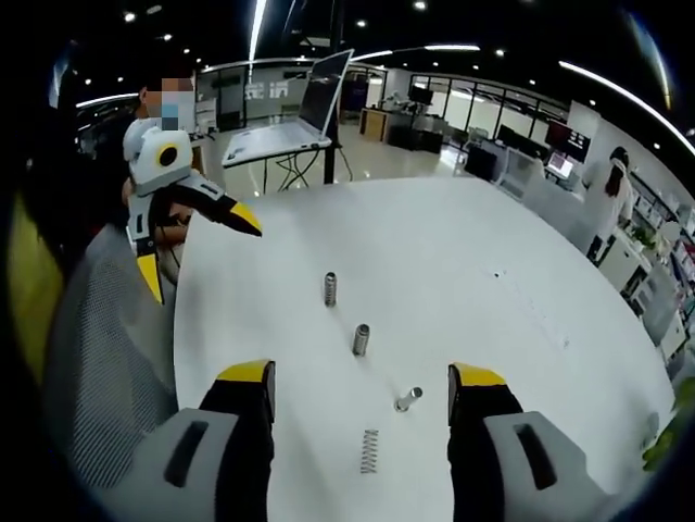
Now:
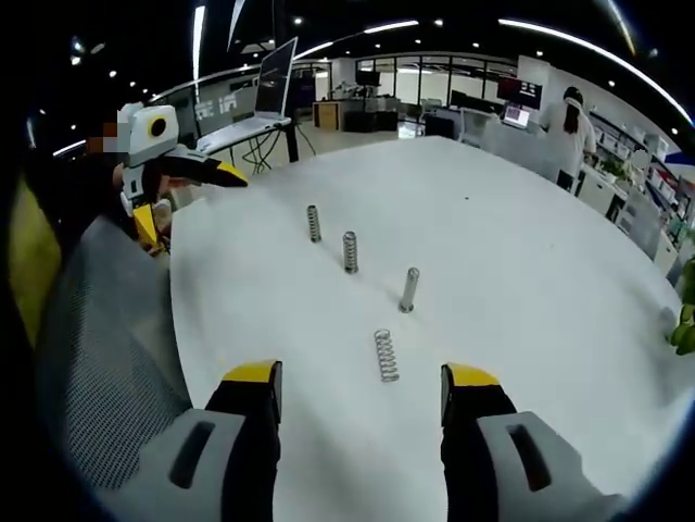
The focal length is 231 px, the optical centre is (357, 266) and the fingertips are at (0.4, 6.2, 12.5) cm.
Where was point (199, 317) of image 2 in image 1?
[200, 346]
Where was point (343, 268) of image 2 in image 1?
[350, 346]
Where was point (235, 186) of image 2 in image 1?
[248, 233]
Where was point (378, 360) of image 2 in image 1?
[362, 451]
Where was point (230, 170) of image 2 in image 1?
[244, 216]
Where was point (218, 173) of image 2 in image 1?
[231, 216]
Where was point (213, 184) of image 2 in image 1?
[226, 225]
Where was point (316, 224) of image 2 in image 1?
[333, 292]
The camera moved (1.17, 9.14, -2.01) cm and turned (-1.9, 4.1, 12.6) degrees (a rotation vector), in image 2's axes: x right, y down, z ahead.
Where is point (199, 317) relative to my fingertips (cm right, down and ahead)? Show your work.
Match in image 1: (200, 346)
Lens distortion: too large to triangulate
Estimated depth ≈ 24.3 cm
Right of the camera ≈ -20.5 cm
Down from the camera ≈ 6.6 cm
From the fingertips = (right, down, depth) − fingertips = (-20.5, 6.6, 24.3) − (0.4, 6.2, 12.5) = (-20.9, 0.4, 11.8) cm
Would the fingertips close on that exact spot? no
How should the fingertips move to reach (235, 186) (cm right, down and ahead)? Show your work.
Match in image 1: (248, 233)
Lens distortion: too large to triangulate
Estimated depth ≈ 24.5 cm
Right of the camera ≈ -15.1 cm
Down from the camera ≈ -9.8 cm
From the fingertips = (right, down, depth) − fingertips = (-15.1, -9.8, 24.5) − (0.4, 6.2, 12.5) = (-15.5, -16.0, 12.0) cm
Would the fingertips close on that exact spot? no
